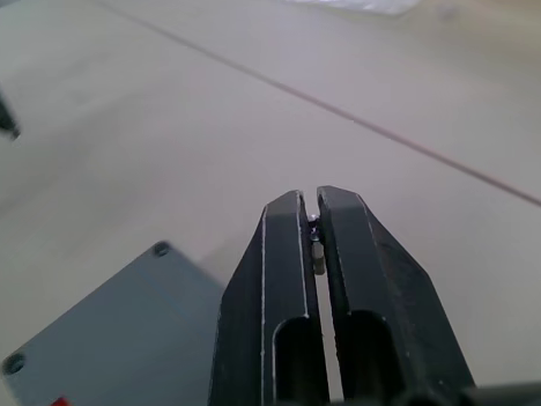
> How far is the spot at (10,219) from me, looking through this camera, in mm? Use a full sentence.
The spot at (10,219) lies at roughly 251 mm from the camera.
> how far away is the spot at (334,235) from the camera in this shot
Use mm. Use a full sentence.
The distance from the camera to the spot at (334,235) is 76 mm.
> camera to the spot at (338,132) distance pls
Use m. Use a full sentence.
The camera is separated from the spot at (338,132) by 0.29 m.
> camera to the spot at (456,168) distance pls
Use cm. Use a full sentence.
The estimated depth of the spot at (456,168) from the camera is 27 cm.
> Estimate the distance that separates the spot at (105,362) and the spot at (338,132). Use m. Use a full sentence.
The 3D distance between the spot at (105,362) and the spot at (338,132) comes to 0.21 m.
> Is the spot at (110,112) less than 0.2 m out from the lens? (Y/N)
N
